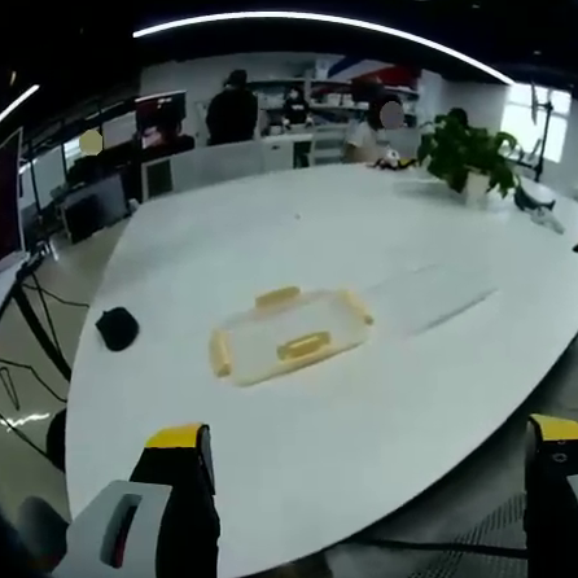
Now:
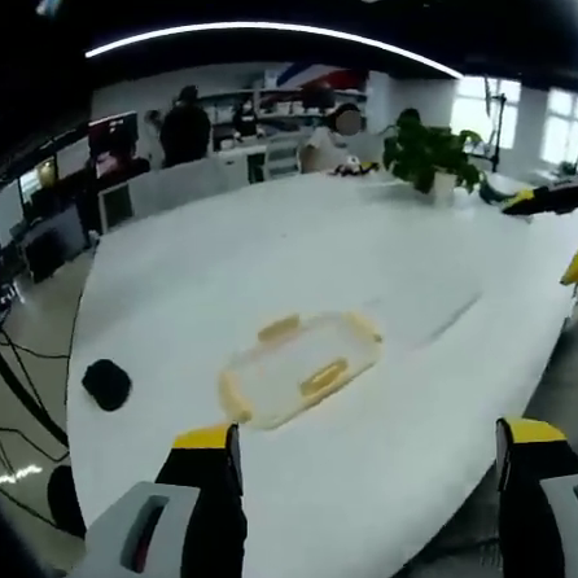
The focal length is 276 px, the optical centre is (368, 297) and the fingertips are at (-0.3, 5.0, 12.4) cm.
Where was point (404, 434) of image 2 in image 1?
[375, 414]
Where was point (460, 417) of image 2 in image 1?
[441, 408]
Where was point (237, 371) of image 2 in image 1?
[230, 330]
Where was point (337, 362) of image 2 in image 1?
[319, 334]
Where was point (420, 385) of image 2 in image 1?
[403, 370]
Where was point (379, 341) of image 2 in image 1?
[369, 323]
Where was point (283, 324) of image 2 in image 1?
[280, 294]
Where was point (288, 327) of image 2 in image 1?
[284, 297]
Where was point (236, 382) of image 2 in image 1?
[226, 339]
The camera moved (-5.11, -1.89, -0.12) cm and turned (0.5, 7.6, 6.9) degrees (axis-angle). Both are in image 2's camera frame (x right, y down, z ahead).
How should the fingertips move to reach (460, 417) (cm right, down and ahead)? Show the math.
Same point in image 1: (441, 408)
Lens distortion: too large to triangulate
Depth: about 26.3 cm
Right of the camera: about 9.8 cm
Down from the camera: about 12.8 cm
From the fingertips = (right, down, depth) - fingertips = (9.8, 12.8, 26.3) - (-0.3, 5.0, 12.4) = (10.1, 7.8, 13.9) cm
Between the fingers? no
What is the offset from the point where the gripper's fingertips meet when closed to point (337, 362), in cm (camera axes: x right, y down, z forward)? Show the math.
Same point in image 1: (319, 334)
Lens distortion: small
With the camera's turn undone = (319, 334) rotated by (-0.5, -7.6, -6.9) degrees = (285, 346)
Shift in x = 285 - 337 = -52 px
Pixels from centre = 285 - 368 = -83 px
Depth = (focal length * move right - pixels from centre * move ahead) / shift = (276 * (-5.11) - (-83) * (-0.12)) / (-52) = (-1410.36 - 9.96) / (-52) = -1420.32 / (-52) = 27.3 cm
Right of the camera: about -3.2 cm
Down from the camera: about 6.5 cm
From the fingertips = (right, down, depth) - fingertips = (-3.2, 6.5, 27.3) - (-0.3, 5.0, 12.4) = (-2.9, 1.5, 14.9) cm
Between the fingers? no
